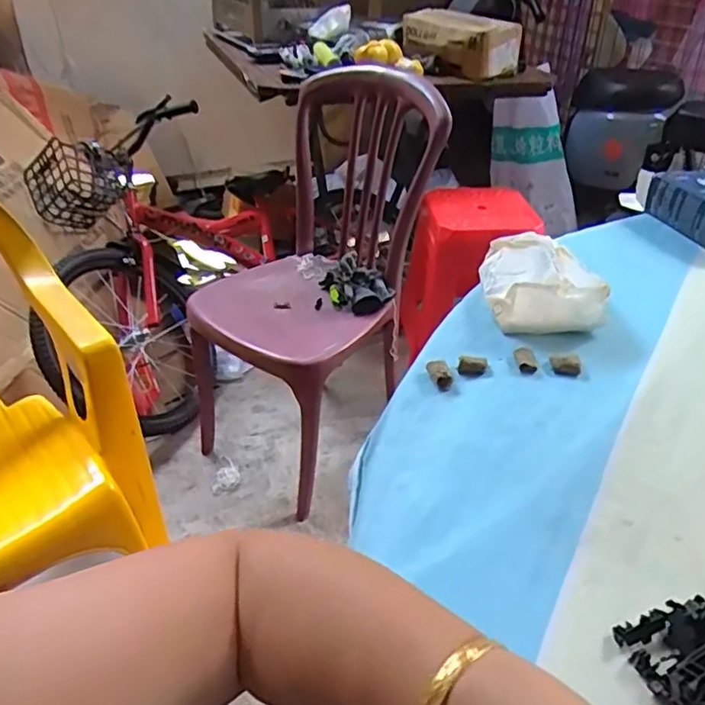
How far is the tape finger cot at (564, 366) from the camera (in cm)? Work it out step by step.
Edges: (549, 363), (581, 363)
True span ≈ 2.6 cm
Apparent span = 581 - 549 = 32 px
Focal length ≈ 610 px
Distance from the camera = focal length × true span / apparent span = 610 × 2.6 / 32 = 49.6 cm
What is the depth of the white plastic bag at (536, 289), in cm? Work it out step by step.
Edges: (479, 282), (607, 283)
True span ≈ 12.5 cm
Apparent span = √((607 - 479)² + (283 - 282)²) = 128 px
Distance from the camera = focal length × true span / apparent span = 610 × 12.5 / 128 = 59.6 cm
